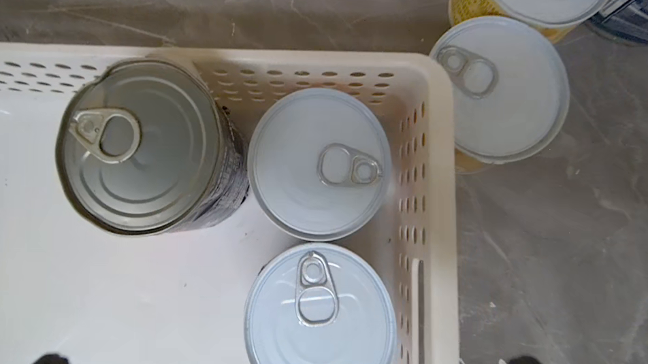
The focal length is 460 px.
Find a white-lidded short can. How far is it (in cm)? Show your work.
Position in the image: (321, 316)
Endpoints: (244, 326), (395, 326)
Size in pixels = 395 - 244 = 151 px
Real size ≈ 7.5 cm
Depth = focal length * real size / size in pixels = 460 * 7.5 / 151 = 22.8 cm
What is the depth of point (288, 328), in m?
0.230
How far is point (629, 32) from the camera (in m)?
0.293
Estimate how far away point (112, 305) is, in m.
0.295
